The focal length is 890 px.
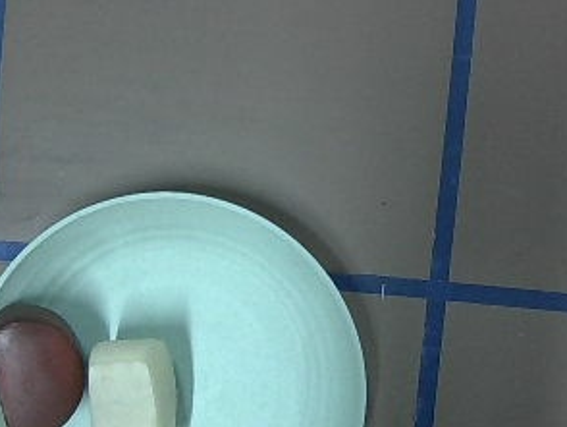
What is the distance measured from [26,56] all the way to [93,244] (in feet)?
0.343

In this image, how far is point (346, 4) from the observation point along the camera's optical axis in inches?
18.32

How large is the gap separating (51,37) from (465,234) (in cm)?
24.1

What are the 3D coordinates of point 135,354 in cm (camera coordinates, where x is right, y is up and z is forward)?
(-7.0, -6.8, 43.3)

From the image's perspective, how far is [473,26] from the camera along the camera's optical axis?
0.462 metres

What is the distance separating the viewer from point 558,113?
18.16 inches

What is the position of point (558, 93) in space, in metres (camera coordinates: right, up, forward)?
(0.144, 0.063, 0.461)

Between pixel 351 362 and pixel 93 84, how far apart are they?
0.649 feet

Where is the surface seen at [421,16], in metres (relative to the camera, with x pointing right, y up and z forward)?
(0.072, 0.103, 0.463)

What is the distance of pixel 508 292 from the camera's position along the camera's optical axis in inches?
18.38

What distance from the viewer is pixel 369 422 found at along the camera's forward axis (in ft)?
1.556

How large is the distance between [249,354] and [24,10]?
21.5 centimetres

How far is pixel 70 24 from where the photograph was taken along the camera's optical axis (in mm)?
474

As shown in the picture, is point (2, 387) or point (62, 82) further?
point (62, 82)

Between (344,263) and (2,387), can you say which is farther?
(344,263)

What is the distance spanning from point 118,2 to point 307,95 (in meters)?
0.110

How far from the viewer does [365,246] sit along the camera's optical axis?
1.544ft

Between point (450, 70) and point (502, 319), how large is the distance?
0.441 ft

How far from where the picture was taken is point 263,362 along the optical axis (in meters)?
0.472

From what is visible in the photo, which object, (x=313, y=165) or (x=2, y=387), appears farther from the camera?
(x=313, y=165)

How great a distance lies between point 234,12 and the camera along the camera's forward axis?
18.46 inches
